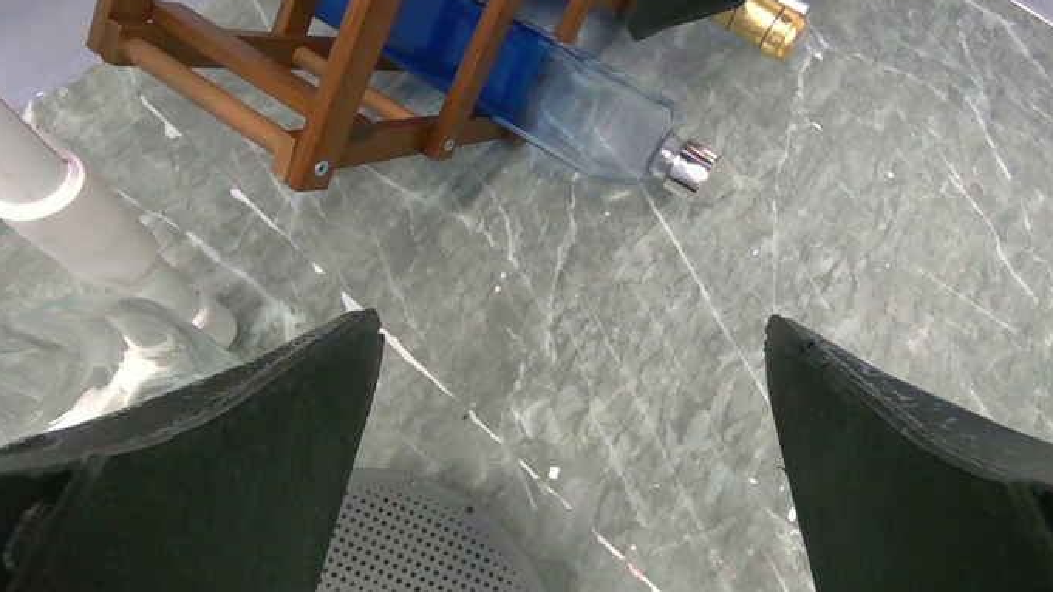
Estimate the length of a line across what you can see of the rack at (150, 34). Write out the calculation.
Real span: about 27.0 cm
Opposite edges: (90, 33), (577, 33)
Span in the image = 577 - 90 = 487 px
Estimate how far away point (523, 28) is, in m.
0.407
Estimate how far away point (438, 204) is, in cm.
46.2
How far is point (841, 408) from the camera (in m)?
0.102
